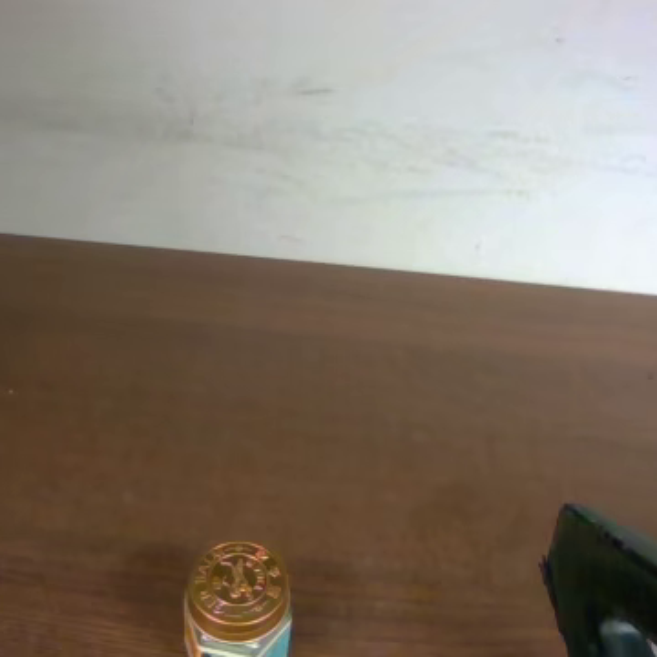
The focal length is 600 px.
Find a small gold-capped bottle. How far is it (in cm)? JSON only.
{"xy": [234, 599], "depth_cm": 22.0}
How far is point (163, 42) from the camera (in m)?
0.555
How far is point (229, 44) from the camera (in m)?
0.548
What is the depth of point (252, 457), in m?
0.364
